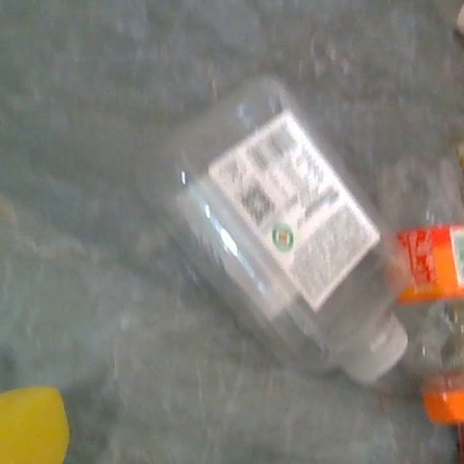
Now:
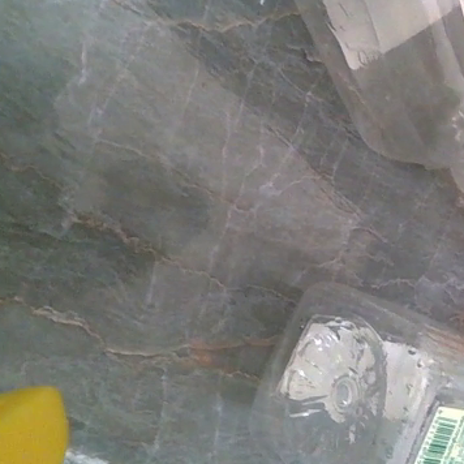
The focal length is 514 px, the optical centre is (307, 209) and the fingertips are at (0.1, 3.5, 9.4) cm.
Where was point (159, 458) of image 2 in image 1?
out of view
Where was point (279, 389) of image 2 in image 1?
out of view
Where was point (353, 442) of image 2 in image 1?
out of view
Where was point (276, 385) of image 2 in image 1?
out of view
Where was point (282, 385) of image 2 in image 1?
out of view
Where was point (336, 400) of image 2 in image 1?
out of view
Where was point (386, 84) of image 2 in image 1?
[280, 333]
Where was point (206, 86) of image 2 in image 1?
[183, 357]
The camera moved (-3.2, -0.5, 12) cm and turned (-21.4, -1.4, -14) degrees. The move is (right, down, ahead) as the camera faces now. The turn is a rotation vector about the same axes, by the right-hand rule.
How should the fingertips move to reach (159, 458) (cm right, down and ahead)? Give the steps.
Same point in image 1: out of view, so can't triangulate
Depth by eye: about 15.9 cm
Right of the camera = (x - centre x) * depth / focal length = (159 - 307) * 15.9 / 514 = -4.6 cm
Down from the camera = (y - centre y) * depth / focal length = (458 - 209) * 15.9 / 514 = 7.7 cm
From the fingertips = (right, down, depth) - fingertips = (-4.6, 7.7, 15.9) - (0.1, 3.5, 9.4) = (-4.7, 4.2, 6.5) cm
Between the fingers? no
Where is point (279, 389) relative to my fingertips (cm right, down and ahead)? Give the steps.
Same point in image 1: out of view, so can't triangulate
Depth by eye: about 16.1 cm
Right of the camera = (x - centre x) * depth / focal length = (279 - 307) * 16.1 / 514 = -0.9 cm
Down from the camera = (y - centre y) * depth / focal length = (389 - 209) * 16.1 / 514 = 5.6 cm
From the fingertips = (right, down, depth) - fingertips = (-0.9, 5.6, 16.1) - (0.1, 3.5, 9.4) = (-1.0, 2.1, 6.7) cm
Between the fingers? no
